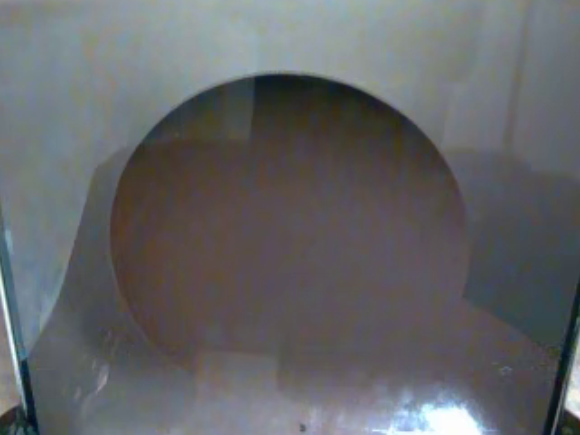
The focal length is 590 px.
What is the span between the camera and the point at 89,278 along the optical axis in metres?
0.081

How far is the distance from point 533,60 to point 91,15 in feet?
0.174

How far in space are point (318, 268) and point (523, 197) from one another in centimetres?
2.9

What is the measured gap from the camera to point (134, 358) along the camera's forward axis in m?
0.084

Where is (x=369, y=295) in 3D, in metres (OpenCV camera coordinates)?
(0.011, 0.011, 0.082)

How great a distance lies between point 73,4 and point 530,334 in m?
0.074

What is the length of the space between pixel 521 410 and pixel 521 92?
0.047 metres

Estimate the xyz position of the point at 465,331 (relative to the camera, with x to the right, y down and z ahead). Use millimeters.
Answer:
(25, 16, 83)

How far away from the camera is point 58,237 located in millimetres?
79

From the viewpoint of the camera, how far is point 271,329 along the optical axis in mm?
83

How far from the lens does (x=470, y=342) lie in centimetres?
8.4

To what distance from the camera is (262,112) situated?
7.4cm

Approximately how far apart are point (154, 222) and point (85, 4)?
2.8 centimetres

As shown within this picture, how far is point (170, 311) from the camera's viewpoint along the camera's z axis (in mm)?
82

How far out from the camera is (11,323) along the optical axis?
0.090 meters

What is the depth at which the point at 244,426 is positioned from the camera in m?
0.087

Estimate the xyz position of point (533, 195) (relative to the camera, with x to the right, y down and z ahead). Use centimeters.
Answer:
(3.2, -0.3, 7.7)
